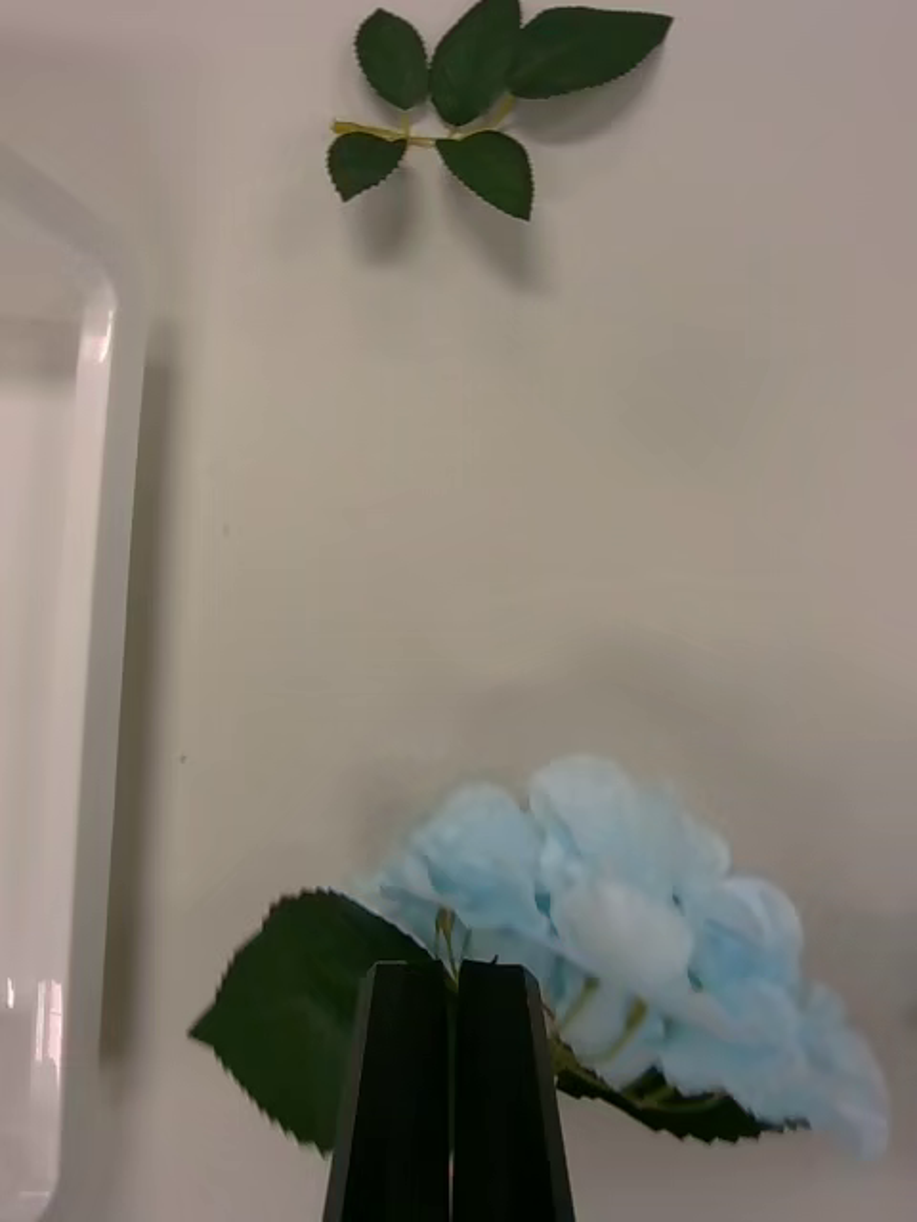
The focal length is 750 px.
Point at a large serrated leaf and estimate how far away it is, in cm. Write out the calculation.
Position in the image: (553, 52)
Opposite edges: (515, 56), (658, 44)
Size in the image = √((658 - 515)² + (56 - 44)²) = 144 px
Physical size ≈ 5.9 cm
Depth = focal length · physical size / size in the image = 750 · 5.9 / 144 = 30.7 cm
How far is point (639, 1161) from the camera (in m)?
0.302
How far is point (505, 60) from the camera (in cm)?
29.4
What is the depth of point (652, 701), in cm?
30.3
